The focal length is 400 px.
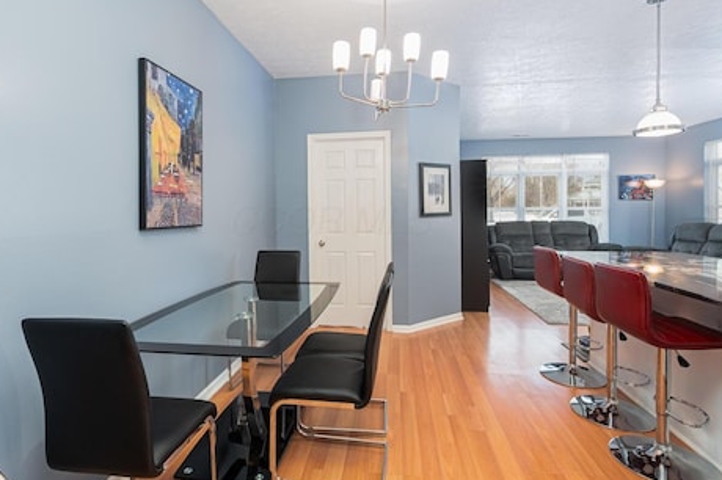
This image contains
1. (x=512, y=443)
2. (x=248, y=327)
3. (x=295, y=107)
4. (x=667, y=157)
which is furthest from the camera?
(x=667, y=157)

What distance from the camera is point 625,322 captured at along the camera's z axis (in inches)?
78.4

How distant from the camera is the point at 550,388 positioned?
2.92m

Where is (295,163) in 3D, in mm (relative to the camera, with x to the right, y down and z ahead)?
(-699, -809, 4103)

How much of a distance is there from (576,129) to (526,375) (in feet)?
18.2

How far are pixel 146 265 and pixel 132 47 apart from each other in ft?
3.58

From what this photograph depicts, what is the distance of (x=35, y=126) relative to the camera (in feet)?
4.32

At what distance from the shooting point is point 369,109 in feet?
13.2

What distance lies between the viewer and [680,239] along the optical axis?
7013 mm

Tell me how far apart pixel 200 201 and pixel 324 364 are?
1.31 m

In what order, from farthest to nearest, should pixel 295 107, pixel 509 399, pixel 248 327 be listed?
pixel 295 107 → pixel 509 399 → pixel 248 327

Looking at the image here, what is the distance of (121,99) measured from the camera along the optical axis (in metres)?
1.76

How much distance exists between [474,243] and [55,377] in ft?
14.1

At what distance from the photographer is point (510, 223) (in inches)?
304

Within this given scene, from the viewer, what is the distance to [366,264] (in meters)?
4.19

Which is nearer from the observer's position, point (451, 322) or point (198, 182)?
point (198, 182)

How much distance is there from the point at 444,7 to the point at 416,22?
269 mm

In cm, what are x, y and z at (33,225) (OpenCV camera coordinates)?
(-116, -5, 132)

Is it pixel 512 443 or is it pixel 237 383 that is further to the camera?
pixel 237 383

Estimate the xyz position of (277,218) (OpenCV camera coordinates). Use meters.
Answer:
(-0.90, -0.24, 4.15)

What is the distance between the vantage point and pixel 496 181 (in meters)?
8.23

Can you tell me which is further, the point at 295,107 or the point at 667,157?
the point at 667,157

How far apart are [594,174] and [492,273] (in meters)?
2.91
